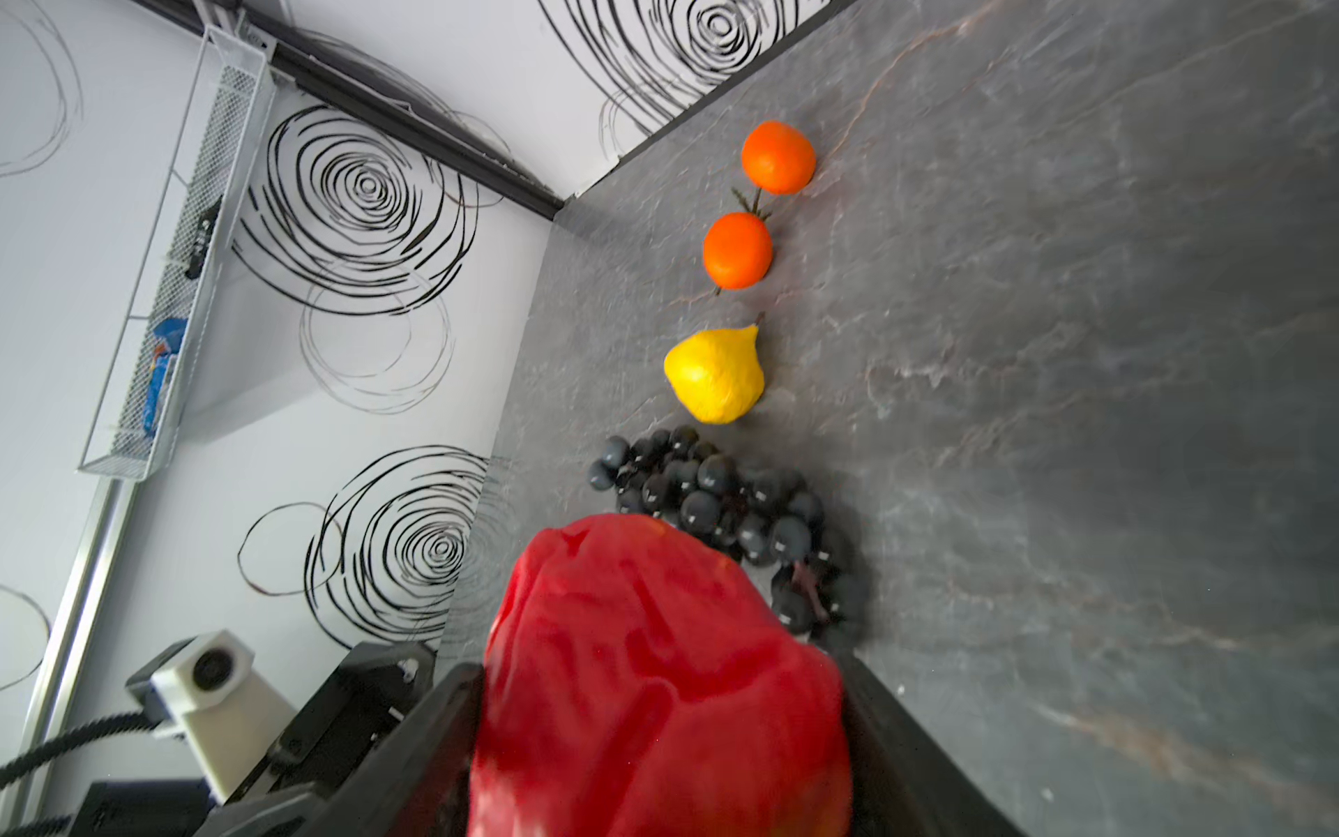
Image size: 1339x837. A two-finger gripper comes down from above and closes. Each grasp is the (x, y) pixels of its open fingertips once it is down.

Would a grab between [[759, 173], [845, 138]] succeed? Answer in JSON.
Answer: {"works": true}

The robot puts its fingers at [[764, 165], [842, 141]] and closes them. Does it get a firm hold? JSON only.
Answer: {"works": true}

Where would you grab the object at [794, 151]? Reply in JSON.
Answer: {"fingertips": [[785, 223], [808, 119]]}

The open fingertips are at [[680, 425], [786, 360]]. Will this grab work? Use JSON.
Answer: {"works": true}

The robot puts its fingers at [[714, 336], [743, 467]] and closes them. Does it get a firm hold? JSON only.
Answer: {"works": false, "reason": "blocked"}

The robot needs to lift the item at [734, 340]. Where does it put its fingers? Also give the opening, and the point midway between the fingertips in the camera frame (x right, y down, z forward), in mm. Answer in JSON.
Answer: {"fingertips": [[679, 406], [778, 329]], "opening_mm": 84, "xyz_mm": [41, -25, 277]}

